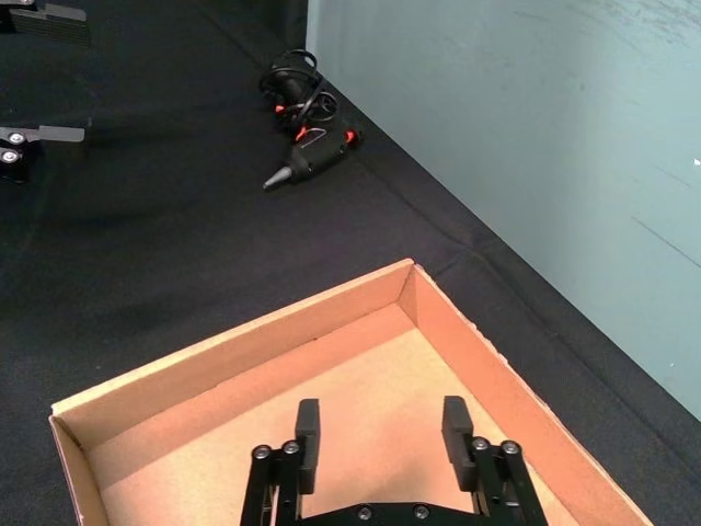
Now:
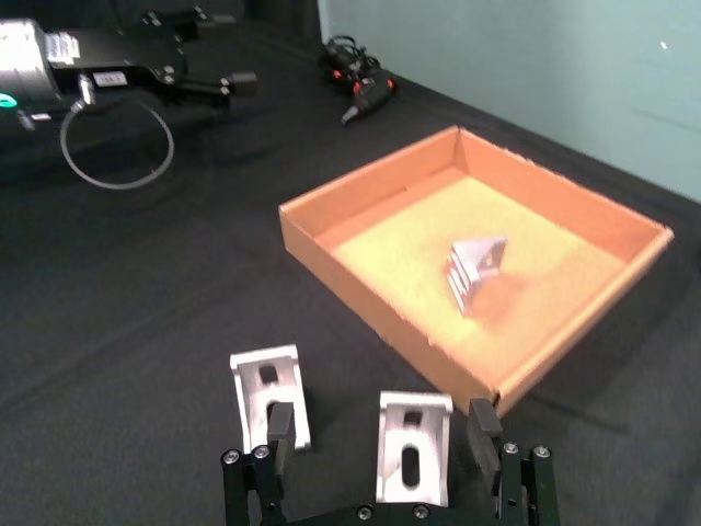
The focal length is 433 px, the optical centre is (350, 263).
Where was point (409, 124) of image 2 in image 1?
[358, 207]
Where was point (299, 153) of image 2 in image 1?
[182, 230]
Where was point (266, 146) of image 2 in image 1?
[138, 205]
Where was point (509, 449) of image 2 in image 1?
on the gripper
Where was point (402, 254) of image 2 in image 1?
hidden
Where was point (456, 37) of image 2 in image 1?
[458, 71]
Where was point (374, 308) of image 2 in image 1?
out of view
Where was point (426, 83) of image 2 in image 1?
[414, 111]
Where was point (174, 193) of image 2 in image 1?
out of view
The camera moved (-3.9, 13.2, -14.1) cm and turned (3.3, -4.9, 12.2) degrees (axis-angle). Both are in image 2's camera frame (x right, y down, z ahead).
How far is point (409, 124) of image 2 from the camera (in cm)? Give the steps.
Match in image 1: (358, 207)
Lens distortion: small
Without the rotation = (358, 207) rotated by (-3.3, 4.9, -12.2) degrees = (385, 227)
Disparity in y = 227 - 124 = 103 px
Pixels from centre = 227 - 263 = -36 px
Depth = (focal length * move down - pixels from centre * move ahead) / disparity = (433 * 13.2 - (-36) * (-14.1)) / 103 = (5715.6 - 507.6) / 103 = 5208 / 103 = 50.6 cm
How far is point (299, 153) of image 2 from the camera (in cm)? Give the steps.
Match in image 1: (182, 230)
Lens distortion: small
Without the rotation = (182, 230) rotated by (-3.3, 4.9, -12.2) degrees = (223, 287)
Disparity in y = 287 - 153 = 134 px
Pixels from centre = 287 - 263 = 24 px
Depth = (focal length * move down - pixels from centre * move ahead) / disparity = (433 * 13.2 - 24 * (-14.1)) / 134 = (5715.6 - (-338.4)) / 134 = 6054 / 134 = 45.2 cm
